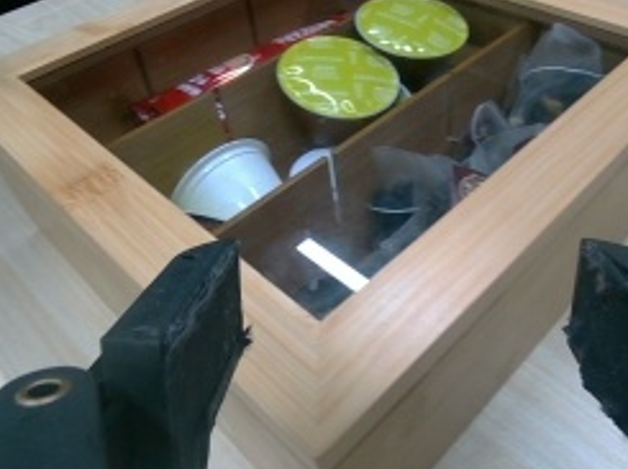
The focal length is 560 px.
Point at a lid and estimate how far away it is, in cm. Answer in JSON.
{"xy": [408, 26], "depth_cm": 26.1}
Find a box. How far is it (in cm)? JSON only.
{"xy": [367, 378], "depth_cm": 12.3}
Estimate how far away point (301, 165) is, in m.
0.254
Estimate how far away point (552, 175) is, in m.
0.165
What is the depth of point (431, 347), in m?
0.129
